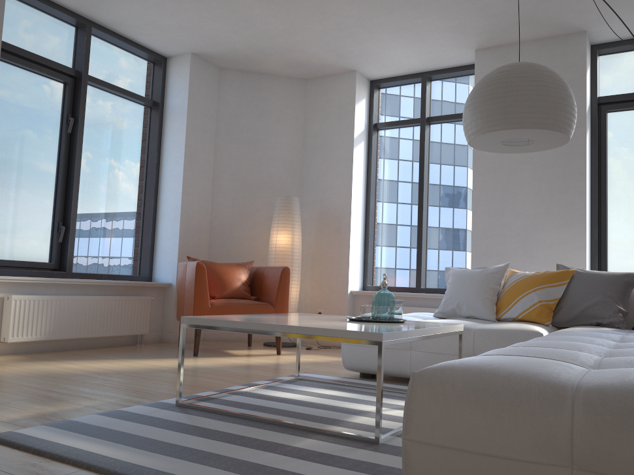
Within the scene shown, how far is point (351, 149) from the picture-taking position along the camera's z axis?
20.5 ft

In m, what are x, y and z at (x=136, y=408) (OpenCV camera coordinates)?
(-0.85, 0.80, 2.72)

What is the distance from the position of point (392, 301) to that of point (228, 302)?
2.22 meters

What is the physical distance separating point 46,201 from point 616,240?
514cm

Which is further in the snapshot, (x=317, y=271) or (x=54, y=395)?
(x=317, y=271)

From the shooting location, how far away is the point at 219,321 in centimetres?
274

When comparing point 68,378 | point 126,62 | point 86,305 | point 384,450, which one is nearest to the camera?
point 384,450

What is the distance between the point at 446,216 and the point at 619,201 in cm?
163

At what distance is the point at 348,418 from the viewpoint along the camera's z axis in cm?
270

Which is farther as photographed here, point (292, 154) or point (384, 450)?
point (292, 154)

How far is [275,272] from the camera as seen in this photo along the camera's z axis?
5.30 meters

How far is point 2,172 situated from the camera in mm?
4796

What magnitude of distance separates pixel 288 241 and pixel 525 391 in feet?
15.2

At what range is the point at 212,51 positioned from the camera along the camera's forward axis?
5981 millimetres

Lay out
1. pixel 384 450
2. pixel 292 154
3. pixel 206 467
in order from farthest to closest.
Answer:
pixel 292 154, pixel 384 450, pixel 206 467

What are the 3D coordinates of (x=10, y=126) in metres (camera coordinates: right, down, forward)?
(-2.56, -0.92, 4.86)

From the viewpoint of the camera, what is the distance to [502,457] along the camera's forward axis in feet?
4.48

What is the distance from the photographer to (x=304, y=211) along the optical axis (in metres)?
6.50

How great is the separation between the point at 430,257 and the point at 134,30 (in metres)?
3.74

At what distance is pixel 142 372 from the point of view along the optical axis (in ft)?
12.8

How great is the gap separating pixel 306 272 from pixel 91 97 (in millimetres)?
2806

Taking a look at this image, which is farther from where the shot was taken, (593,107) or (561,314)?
(593,107)

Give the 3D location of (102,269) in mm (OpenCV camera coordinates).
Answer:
(-2081, 313, 5628)
